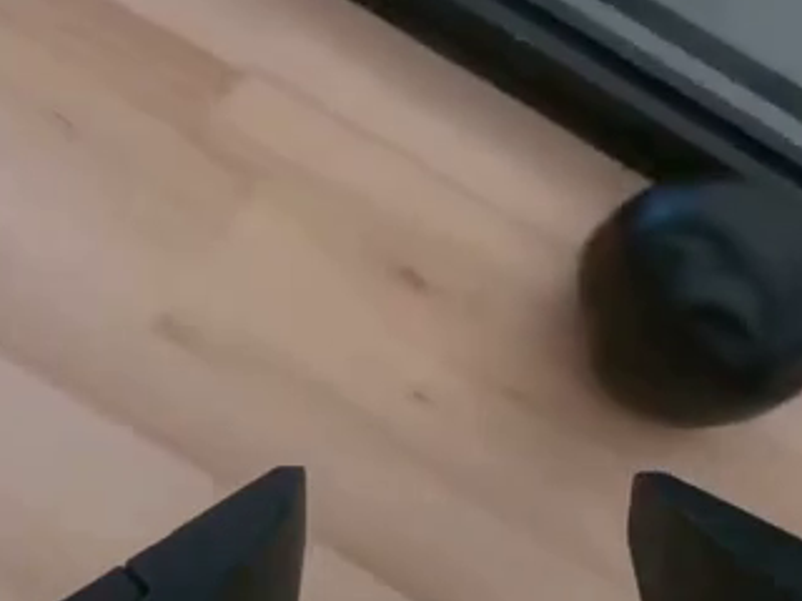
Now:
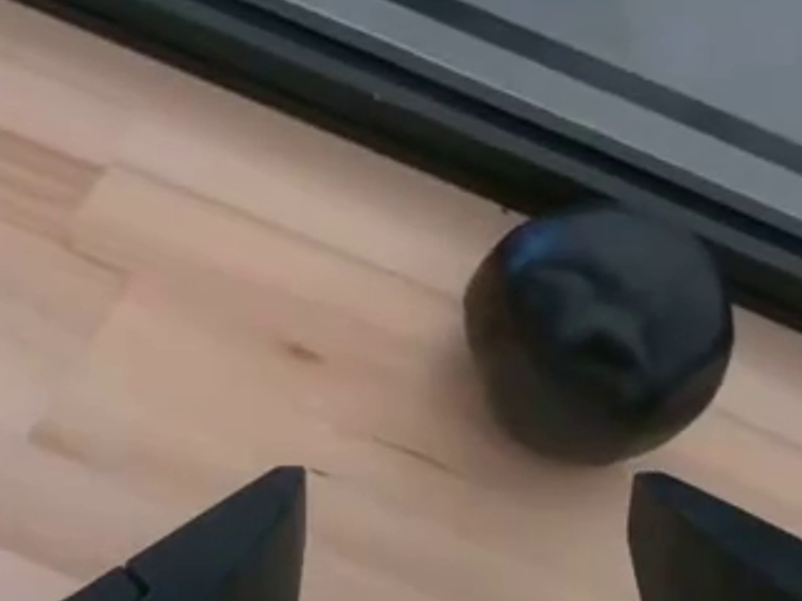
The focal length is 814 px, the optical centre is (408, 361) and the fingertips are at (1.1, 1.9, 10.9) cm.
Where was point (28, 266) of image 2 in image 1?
[160, 159]
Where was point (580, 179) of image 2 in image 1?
[707, 149]
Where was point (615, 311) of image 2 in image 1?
[736, 284]
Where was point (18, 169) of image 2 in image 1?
[158, 61]
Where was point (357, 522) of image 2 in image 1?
[441, 443]
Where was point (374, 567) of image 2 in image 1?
[456, 490]
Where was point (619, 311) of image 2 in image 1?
[740, 284]
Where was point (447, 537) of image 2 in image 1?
[529, 472]
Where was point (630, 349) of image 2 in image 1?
[744, 321]
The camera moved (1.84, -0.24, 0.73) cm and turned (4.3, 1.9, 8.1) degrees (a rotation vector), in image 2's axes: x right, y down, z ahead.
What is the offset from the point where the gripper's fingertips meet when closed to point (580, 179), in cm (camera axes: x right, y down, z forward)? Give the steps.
Match in image 1: (707, 149)
Lens distortion: small
Without the rotation = (707, 149) rotated by (-4.3, -1.9, -8.1) degrees = (644, 178)
Shift in x = 644 - 580 = 64 px
Pixels from centre = 644 - 408 = 236 px
Depth = (focal length * move right - pixels from centre * move ahead) / shift = (814 * 1.84 - 236 * 0.73) / 64 = (1497.76 - 172.28) / 64 = 1325.48 / 64 = 20.7 cm
Right of the camera = (x - centre x) * depth / focal length = (580 - 408) * 20.7 / 814 = 4.4 cm
Down from the camera = (y - centre y) * depth / focal length = (179 - 361) * 20.7 / 814 = -4.6 cm
Offset = (right, down, depth) - fingertips = (4.4, -4.6, 20.7) - (1.1, 1.9, 10.9) = (3.3, -6.5, 9.8) cm
Between the fingers? no
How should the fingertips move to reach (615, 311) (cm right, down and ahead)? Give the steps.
Match in image 1: (736, 284)
Lens distortion: small
Without the rotation = (736, 284) rotated by (-4.3, -1.9, -8.1) degrees = (694, 303)
Shift in x = 694 - 615 = 79 px
Pixels from centre = 694 - 408 = 286 px
Depth = (focal length * move right - pixels from centre * move ahead) / shift = (814 * 1.84 - 286 * 0.73) / 79 = (1497.76 - 208.78) / 79 = 1288.98 / 79 = 16.3 cm
Right of the camera = (x - centre x) * depth / focal length = (615 - 408) * 16.3 / 814 = 4.1 cm
Down from the camera = (y - centre y) * depth / focal length = (311 - 361) * 16.3 / 814 = -1.0 cm
Offset = (right, down, depth) - fingertips = (4.1, -1.0, 16.3) - (1.1, 1.9, 10.9) = (3.0, -2.9, 5.4) cm
Between the fingers? no
